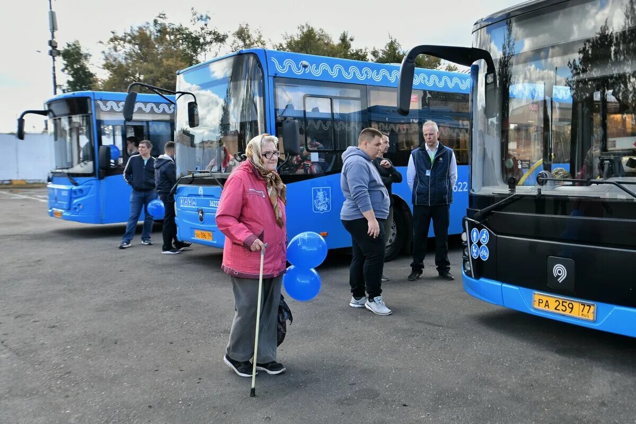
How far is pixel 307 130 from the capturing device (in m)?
7.93

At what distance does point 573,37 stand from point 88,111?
10.0m

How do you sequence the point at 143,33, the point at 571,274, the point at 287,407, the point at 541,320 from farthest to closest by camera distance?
the point at 143,33 → the point at 541,320 → the point at 571,274 → the point at 287,407

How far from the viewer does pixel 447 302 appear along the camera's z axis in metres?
6.37

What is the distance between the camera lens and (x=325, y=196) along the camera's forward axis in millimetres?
8094

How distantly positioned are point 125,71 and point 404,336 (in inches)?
1093

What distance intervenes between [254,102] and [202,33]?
2831 cm

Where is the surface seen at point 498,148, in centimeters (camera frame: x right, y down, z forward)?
(164, -57, 529)

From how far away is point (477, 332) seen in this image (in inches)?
209

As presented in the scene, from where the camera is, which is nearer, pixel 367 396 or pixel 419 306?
pixel 367 396

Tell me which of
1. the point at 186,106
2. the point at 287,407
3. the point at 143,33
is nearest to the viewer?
the point at 287,407

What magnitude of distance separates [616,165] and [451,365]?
6.46ft

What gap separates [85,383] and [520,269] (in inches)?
139

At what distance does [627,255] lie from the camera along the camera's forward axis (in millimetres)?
4172

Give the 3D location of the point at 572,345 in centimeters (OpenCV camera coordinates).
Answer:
(214, 113, 491)

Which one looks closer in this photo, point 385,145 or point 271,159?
point 271,159

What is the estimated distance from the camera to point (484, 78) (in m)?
5.39

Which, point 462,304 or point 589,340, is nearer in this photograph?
point 589,340

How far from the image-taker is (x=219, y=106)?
26.3 feet

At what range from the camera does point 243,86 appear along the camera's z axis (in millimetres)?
7617

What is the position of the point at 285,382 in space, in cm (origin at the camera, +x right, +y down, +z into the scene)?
(-23, 122, 417)

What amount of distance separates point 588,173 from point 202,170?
5383 mm

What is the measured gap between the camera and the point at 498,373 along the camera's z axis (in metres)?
4.27
